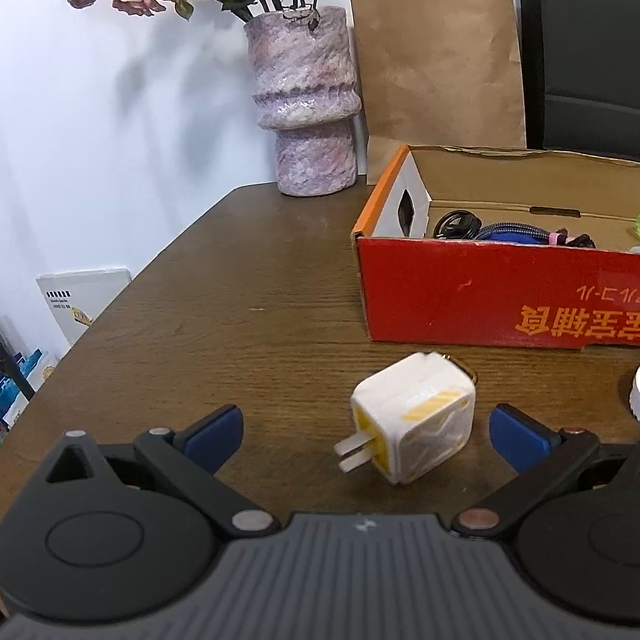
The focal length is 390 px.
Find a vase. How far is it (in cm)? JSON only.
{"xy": [307, 98], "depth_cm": 38.9}
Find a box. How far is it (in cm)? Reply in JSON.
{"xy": [465, 292], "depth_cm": 19.9}
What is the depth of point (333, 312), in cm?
26.7
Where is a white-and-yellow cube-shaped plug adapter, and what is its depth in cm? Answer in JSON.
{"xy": [414, 409], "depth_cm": 14.2}
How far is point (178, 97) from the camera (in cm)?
51.1
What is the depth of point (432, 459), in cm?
15.7
